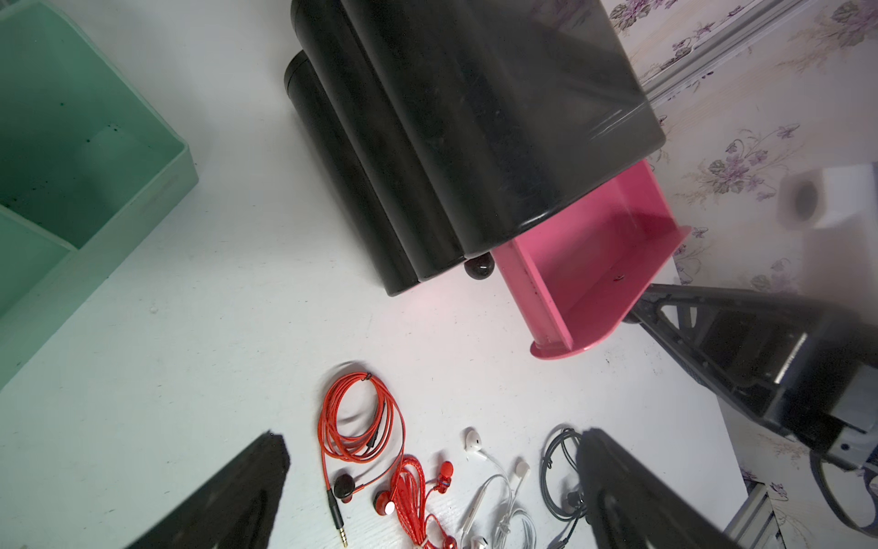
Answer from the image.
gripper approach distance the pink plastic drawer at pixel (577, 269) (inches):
5.4
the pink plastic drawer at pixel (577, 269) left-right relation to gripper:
right
